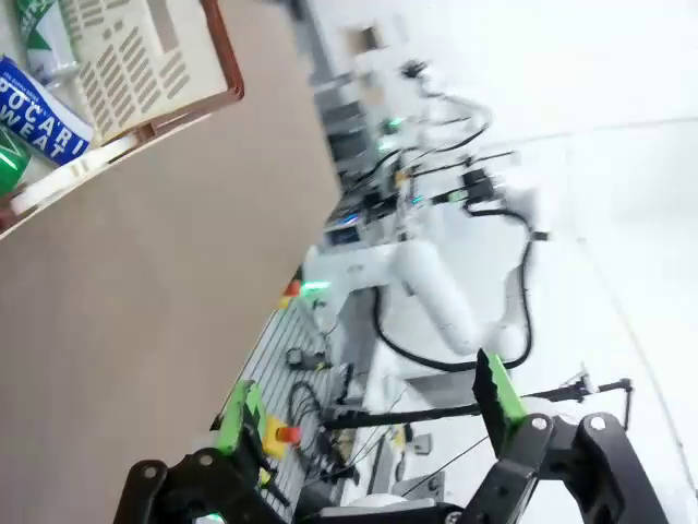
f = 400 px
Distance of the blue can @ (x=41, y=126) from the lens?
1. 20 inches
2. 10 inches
2
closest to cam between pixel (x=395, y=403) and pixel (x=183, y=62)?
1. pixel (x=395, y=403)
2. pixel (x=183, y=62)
2
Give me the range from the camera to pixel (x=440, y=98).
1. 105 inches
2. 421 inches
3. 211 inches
1
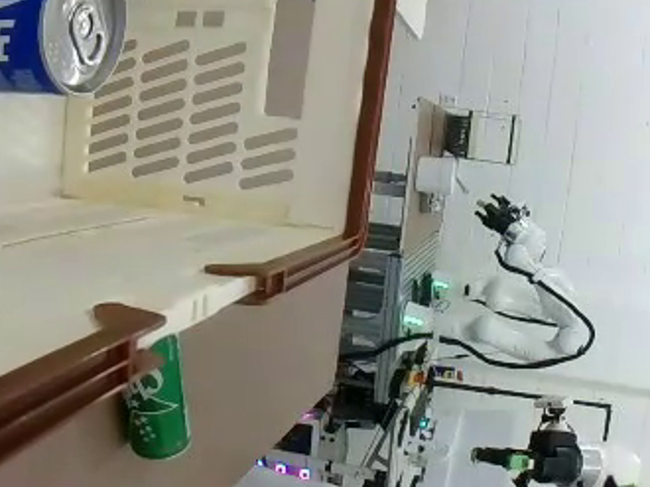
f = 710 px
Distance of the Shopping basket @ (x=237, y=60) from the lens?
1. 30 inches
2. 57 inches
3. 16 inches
3
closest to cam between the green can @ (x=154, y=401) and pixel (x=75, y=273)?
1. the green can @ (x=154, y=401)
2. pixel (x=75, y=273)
2
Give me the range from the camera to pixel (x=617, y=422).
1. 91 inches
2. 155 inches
2
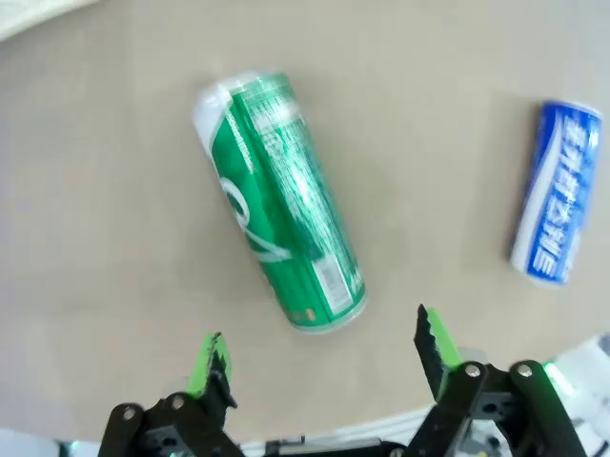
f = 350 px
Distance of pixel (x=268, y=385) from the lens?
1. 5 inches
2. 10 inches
2
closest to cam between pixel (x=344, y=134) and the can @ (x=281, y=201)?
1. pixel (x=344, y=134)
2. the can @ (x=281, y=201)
2
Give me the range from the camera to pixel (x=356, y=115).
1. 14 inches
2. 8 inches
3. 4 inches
2
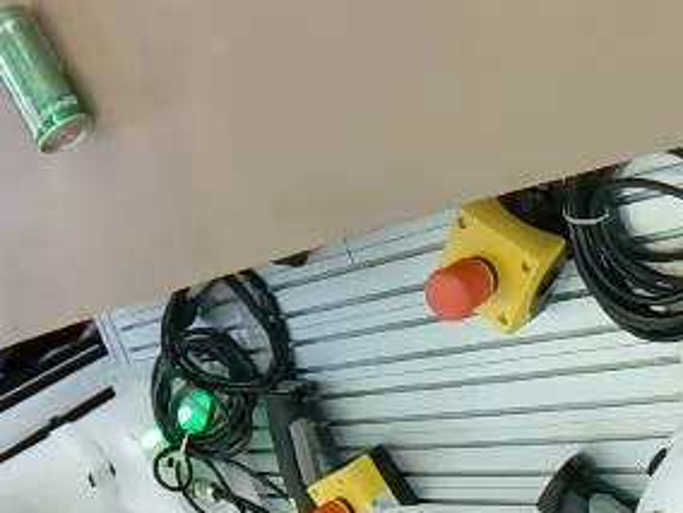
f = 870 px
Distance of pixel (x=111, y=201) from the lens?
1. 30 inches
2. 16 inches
1
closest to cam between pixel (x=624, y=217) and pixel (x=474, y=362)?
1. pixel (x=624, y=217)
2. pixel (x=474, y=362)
1
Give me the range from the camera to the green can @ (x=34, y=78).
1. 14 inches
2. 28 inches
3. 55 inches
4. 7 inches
2
